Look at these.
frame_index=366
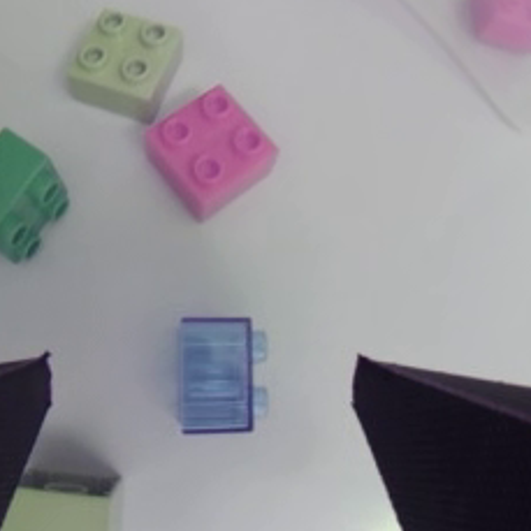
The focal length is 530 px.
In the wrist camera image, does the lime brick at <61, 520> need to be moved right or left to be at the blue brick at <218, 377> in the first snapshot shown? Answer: right
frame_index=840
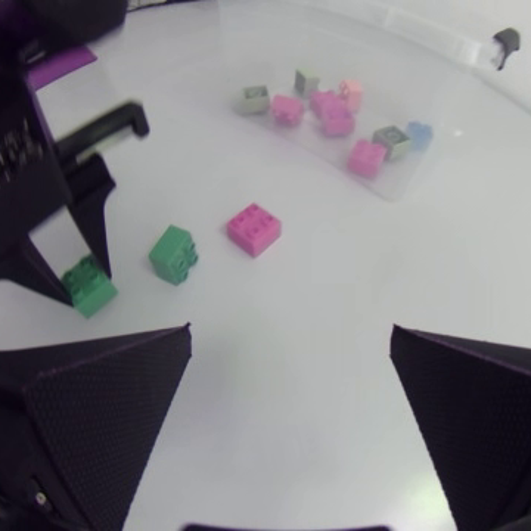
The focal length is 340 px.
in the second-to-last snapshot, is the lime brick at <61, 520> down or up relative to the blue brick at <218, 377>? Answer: down
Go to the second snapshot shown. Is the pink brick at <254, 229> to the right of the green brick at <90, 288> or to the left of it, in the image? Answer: right
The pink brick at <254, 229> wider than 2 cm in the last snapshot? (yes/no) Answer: yes
